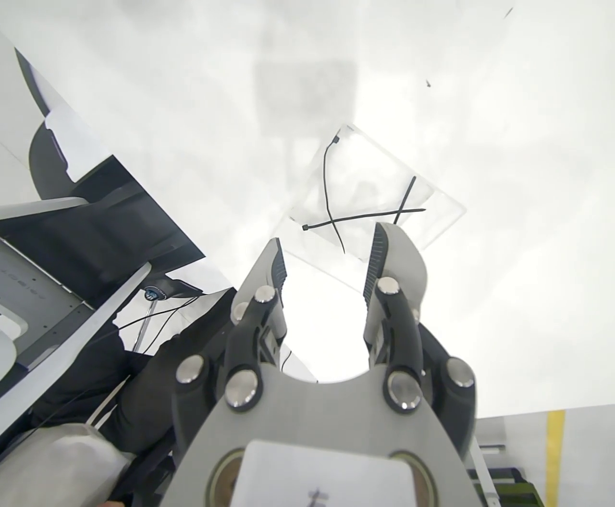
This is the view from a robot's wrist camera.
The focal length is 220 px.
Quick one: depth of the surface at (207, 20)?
13.0 centimeters.
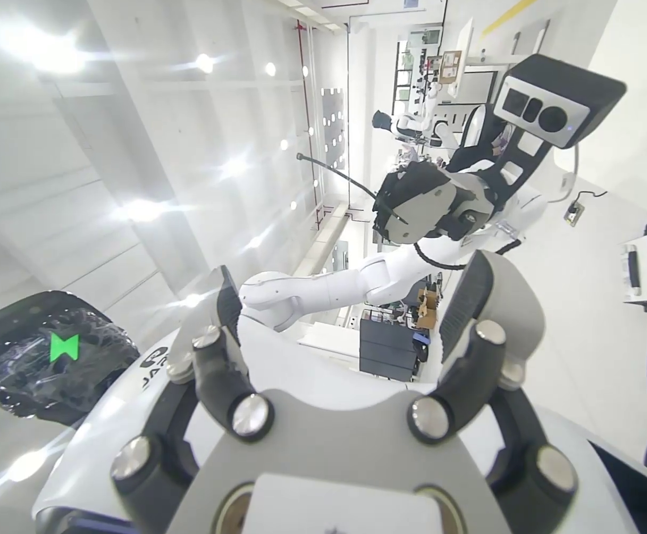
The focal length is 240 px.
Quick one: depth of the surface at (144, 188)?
397.2 centimeters.
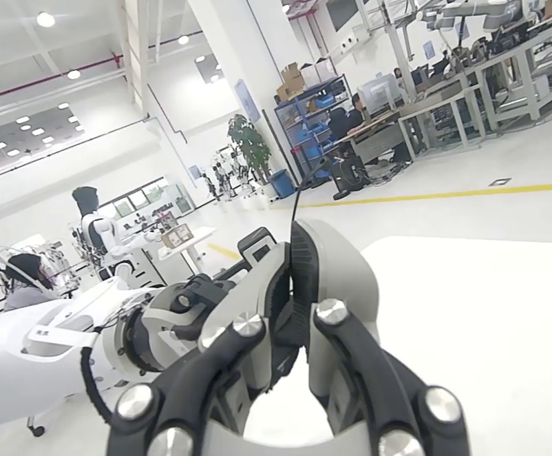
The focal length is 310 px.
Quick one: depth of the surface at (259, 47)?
439.0 centimeters.
